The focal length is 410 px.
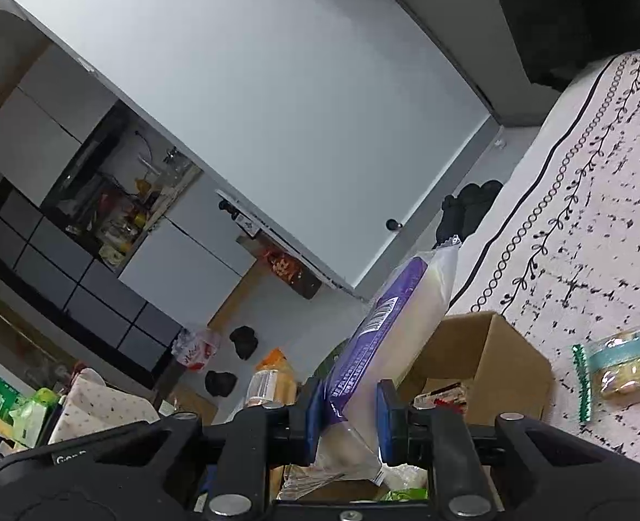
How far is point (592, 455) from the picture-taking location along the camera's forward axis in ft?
0.20

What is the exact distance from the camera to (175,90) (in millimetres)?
1155

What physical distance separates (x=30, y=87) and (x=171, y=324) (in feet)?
6.61

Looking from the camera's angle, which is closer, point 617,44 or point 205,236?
point 617,44

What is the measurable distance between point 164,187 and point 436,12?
76.70 inches

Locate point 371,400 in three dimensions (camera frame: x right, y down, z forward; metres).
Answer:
(0.016, 0.045, 0.127)

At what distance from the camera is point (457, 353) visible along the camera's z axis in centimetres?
31.1

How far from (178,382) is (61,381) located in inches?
37.93

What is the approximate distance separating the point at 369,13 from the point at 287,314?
1.35 m

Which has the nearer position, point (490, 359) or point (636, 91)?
point (490, 359)

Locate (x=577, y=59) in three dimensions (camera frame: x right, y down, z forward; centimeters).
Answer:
(36.0, -29.8, 44.9)

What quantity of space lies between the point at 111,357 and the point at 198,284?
1108 mm

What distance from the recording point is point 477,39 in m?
1.21

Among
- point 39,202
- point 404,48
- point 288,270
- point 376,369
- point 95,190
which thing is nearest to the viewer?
point 376,369

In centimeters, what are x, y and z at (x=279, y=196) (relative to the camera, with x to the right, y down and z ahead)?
(-13.3, -21.0, 132.4)

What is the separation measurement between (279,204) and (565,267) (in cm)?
107.9

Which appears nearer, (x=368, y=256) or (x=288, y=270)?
(x=368, y=256)

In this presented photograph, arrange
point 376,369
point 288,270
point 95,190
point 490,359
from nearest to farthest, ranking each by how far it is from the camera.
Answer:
point 376,369 < point 490,359 < point 288,270 < point 95,190

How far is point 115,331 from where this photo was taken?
111.26 inches

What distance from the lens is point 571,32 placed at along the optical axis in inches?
16.36

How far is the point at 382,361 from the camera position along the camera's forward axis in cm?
13.3

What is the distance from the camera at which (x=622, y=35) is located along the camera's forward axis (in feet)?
1.25

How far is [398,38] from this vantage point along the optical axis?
133.3cm
